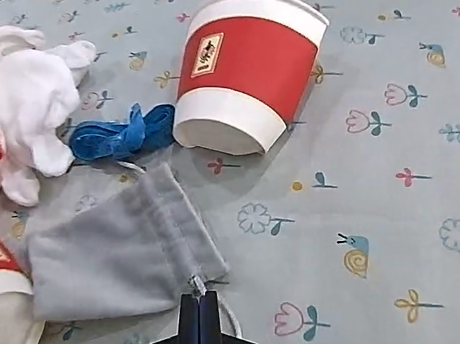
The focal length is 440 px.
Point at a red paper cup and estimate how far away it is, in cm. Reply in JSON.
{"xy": [250, 54], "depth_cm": 21.0}
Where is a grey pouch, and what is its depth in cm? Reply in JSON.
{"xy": [128, 253], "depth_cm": 21.4}
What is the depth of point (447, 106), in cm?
20.3
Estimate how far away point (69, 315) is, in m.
0.20
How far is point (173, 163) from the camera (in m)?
0.24
